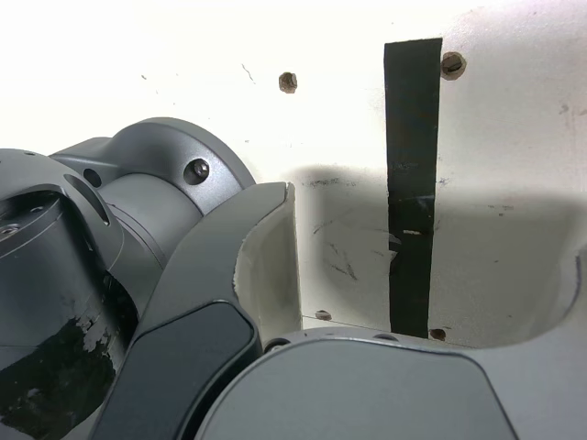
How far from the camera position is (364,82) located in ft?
0.471

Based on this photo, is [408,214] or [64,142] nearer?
[408,214]

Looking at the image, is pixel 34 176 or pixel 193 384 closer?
pixel 193 384

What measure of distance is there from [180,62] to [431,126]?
0.389ft

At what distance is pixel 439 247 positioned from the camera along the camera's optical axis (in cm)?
16.8

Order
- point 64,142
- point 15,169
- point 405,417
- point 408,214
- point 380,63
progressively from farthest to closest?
1. point 64,142
2. point 408,214
3. point 380,63
4. point 15,169
5. point 405,417

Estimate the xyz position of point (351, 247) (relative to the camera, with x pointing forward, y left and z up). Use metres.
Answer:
(0.187, -0.032, -0.014)

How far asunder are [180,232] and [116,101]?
0.088 metres

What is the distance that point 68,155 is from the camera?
194 mm

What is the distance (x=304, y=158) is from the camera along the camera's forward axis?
170mm

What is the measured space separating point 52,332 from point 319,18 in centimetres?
14.6

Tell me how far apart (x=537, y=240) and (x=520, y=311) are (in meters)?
0.040

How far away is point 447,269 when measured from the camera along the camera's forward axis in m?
0.172

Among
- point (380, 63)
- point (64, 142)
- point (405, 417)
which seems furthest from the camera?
point (64, 142)

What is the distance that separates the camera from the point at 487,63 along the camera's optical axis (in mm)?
125

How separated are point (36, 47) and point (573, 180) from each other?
0.268 m

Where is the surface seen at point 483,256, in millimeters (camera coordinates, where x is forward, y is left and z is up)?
(162, -88, -16)

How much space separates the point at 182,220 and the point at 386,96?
0.107 m

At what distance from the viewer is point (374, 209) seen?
0.559 feet

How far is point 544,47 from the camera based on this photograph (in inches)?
4.61

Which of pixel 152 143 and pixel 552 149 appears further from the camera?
pixel 152 143

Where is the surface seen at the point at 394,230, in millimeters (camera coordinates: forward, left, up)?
(172, -50, -5)

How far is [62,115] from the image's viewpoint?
0.709 feet
